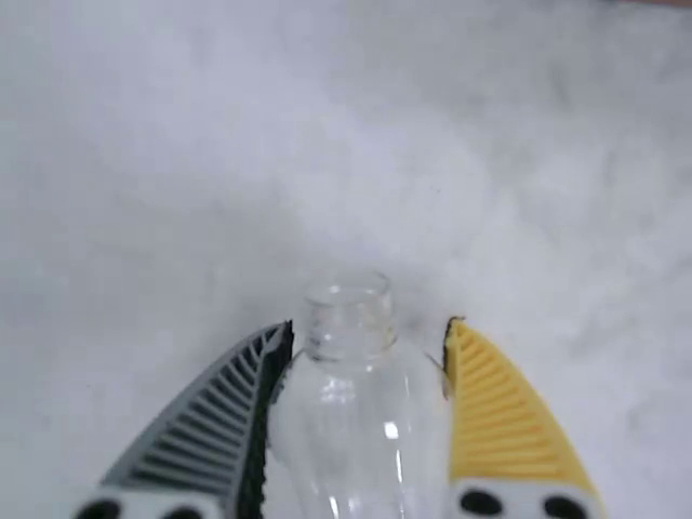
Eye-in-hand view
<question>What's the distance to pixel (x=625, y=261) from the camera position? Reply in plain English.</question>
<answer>Pixel (x=625, y=261) lies at roughly 136 mm from the camera.</answer>
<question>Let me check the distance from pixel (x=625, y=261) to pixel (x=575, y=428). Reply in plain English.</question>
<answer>The 3D distance between pixel (x=625, y=261) and pixel (x=575, y=428) comes to 52 mm.</answer>
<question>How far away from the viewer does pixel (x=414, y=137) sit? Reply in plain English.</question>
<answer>The camera is separated from pixel (x=414, y=137) by 132 mm.</answer>
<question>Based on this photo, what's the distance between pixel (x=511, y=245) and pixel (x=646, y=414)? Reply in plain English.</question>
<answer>Measured in 3D, the distance from pixel (x=511, y=245) to pixel (x=646, y=414) is 65 mm.</answer>
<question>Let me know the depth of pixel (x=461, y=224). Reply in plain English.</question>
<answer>Pixel (x=461, y=224) lies at roughly 137 mm from the camera.</answer>
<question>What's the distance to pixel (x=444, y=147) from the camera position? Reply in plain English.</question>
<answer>From the viewpoint of this photo, pixel (x=444, y=147) is 132 mm away.</answer>
